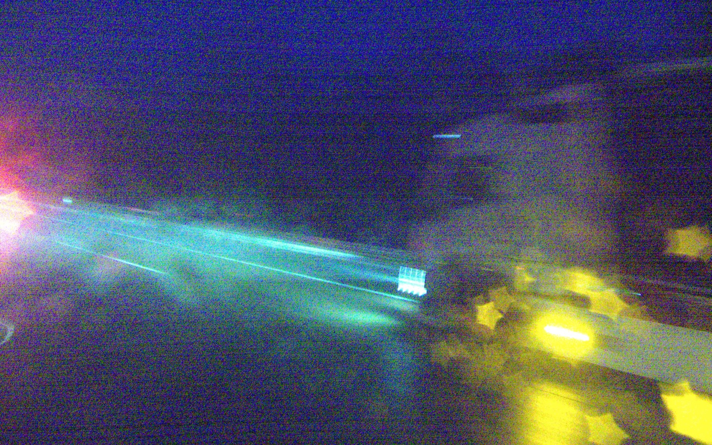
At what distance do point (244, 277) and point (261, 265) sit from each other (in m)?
3.28

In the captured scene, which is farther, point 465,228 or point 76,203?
point 76,203

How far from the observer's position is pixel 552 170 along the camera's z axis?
5.17 metres

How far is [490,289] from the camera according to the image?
546 centimetres

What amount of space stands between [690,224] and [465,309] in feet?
9.47

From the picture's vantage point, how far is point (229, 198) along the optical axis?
148ft

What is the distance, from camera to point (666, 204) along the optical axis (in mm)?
4466

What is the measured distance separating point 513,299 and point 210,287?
578 cm

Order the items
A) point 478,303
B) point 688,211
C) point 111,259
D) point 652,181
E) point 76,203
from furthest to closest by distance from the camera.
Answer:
1. point 76,203
2. point 111,259
3. point 478,303
4. point 652,181
5. point 688,211

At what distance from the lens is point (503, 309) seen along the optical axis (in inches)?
211

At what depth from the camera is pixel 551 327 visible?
498 cm

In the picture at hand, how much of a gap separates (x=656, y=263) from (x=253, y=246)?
15.4 metres

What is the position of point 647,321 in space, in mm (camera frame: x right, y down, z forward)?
(3655, 1081, 4615)

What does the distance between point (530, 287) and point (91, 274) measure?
27.0ft

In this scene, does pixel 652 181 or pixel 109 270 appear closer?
pixel 652 181

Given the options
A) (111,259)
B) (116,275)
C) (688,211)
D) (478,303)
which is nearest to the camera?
(688,211)

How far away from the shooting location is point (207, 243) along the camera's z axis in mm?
18958

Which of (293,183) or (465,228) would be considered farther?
(293,183)

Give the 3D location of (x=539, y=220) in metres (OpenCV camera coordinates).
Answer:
(2.57, -0.16, 5.20)

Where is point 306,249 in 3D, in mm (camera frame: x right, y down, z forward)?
(-2142, 696, 15465)

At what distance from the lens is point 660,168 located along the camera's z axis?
14.9ft

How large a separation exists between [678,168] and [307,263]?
42.0 feet

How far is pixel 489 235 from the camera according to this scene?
219 inches
